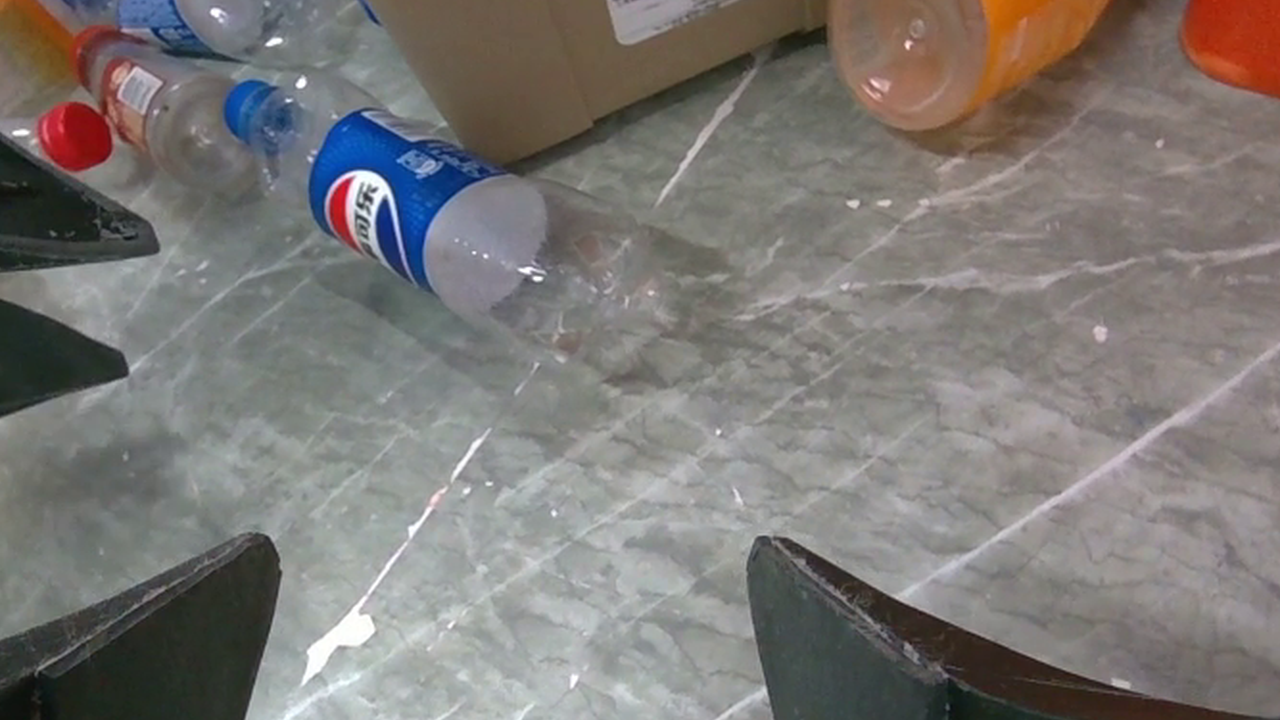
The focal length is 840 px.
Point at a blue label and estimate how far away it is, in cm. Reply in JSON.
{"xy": [384, 175], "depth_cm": 30.4}
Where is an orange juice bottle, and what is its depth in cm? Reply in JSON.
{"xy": [933, 52], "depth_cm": 26.0}
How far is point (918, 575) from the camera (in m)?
0.25
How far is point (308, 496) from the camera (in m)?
0.34
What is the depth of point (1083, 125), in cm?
28.8
